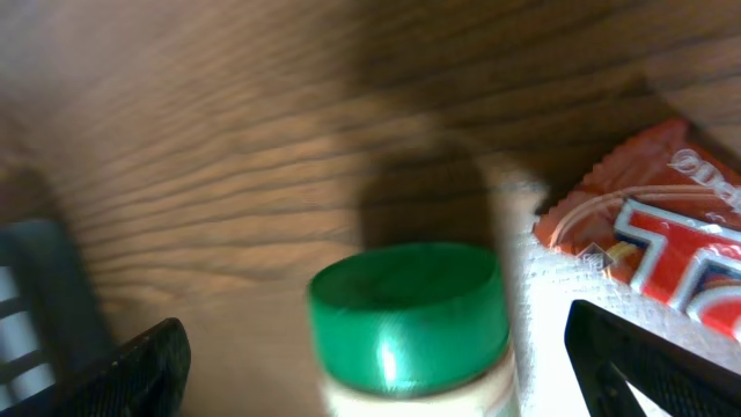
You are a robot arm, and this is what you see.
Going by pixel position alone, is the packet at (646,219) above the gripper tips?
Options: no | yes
yes
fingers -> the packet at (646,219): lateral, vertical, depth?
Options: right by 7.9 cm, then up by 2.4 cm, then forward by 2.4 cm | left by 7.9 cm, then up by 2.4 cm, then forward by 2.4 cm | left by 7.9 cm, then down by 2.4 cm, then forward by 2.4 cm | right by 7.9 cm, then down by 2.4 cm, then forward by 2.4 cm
right by 7.9 cm, then up by 2.4 cm, then forward by 2.4 cm
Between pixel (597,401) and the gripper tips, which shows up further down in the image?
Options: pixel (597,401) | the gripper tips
pixel (597,401)
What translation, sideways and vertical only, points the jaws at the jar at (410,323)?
right by 1.1 cm, then up by 0.3 cm
